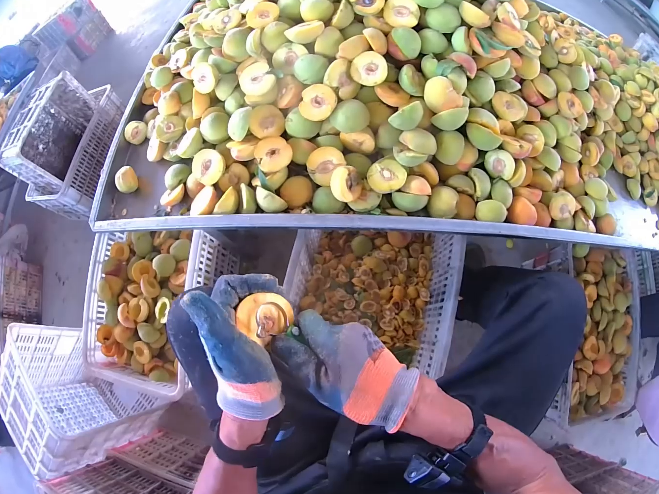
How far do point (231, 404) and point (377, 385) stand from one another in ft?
0.43

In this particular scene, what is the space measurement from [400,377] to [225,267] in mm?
676

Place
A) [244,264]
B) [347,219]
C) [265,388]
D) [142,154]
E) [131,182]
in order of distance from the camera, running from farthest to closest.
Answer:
[244,264]
[142,154]
[131,182]
[347,219]
[265,388]

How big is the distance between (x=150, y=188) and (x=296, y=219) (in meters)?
0.36

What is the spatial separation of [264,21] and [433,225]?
0.47 meters

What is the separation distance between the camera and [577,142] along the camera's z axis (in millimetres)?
451

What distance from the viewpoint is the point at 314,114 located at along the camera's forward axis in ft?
1.47

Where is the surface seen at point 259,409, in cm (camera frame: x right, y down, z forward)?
(-6.0, 13.8, 22.5)

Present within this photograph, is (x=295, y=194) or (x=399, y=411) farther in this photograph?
(x=295, y=194)

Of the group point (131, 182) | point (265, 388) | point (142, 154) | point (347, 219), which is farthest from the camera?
point (142, 154)

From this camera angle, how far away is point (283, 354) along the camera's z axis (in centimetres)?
25.6

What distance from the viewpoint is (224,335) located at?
0.700ft

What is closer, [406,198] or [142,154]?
[406,198]

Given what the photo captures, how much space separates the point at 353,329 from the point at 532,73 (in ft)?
2.04

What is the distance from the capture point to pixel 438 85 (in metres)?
0.41

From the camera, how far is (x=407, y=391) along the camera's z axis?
0.24 meters

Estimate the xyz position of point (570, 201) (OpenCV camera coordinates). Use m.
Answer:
(0.463, -0.097, 0.437)

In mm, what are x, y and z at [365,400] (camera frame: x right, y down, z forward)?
(31, 130, 232)

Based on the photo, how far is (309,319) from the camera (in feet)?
0.89

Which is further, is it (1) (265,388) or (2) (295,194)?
(2) (295,194)

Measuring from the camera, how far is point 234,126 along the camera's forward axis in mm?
462

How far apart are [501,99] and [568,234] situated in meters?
0.29

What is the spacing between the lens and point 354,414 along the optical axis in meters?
0.23
